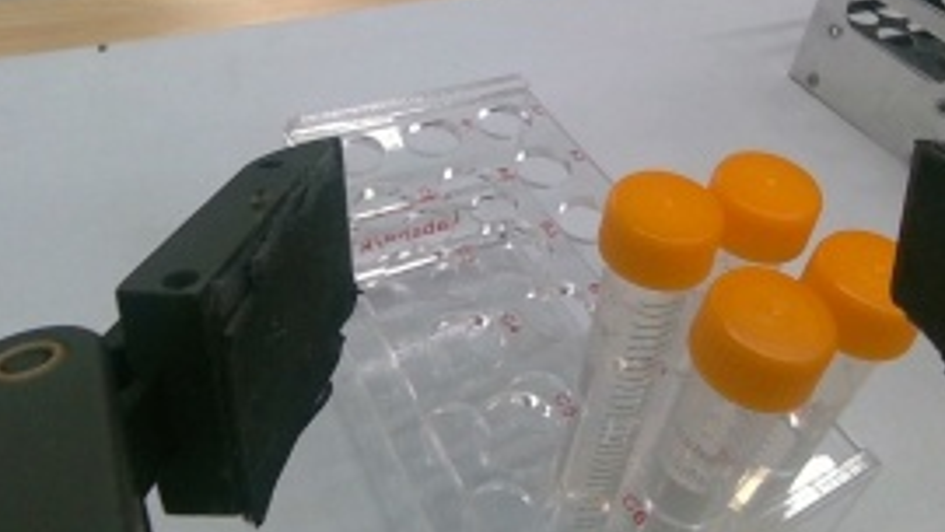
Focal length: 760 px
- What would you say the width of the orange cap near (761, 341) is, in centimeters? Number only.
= 1.9
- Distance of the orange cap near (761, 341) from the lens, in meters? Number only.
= 0.111
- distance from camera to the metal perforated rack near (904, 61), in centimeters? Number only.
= 35.8
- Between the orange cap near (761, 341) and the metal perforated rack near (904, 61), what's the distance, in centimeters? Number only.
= 29.3
